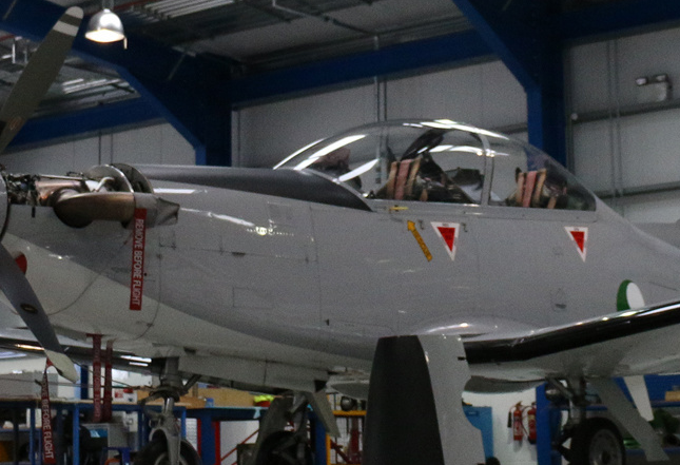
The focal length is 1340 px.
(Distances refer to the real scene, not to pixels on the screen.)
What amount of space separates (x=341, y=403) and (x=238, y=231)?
43.6 feet

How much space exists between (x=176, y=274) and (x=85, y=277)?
1.67 feet

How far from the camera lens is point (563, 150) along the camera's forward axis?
22394 mm

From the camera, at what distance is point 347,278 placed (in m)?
8.37

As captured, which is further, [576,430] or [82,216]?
[576,430]

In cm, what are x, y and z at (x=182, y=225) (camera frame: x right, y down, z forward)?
(-89, -4, 792)

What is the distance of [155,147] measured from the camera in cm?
2839

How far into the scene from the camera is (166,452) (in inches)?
318

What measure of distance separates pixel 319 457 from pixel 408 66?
7.49 meters

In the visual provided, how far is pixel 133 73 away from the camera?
24886 mm

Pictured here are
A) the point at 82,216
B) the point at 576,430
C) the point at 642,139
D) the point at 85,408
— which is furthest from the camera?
the point at 642,139

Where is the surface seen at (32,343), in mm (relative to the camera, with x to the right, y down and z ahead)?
(-2449, 894, 11149)

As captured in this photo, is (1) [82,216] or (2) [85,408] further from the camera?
(2) [85,408]

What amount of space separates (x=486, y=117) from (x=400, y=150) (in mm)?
15651

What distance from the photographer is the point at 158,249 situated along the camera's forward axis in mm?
7814

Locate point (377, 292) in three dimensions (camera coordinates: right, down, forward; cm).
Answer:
(24, 38, 849)

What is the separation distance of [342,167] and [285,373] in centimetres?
142

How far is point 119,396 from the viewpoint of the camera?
2239 centimetres

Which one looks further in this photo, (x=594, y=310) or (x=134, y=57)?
(x=134, y=57)

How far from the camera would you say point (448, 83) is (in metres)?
24.6

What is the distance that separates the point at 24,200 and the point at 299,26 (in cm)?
1778

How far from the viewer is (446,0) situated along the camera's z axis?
77.3 feet

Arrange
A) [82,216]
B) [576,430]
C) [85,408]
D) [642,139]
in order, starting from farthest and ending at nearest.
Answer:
[642,139]
[85,408]
[576,430]
[82,216]
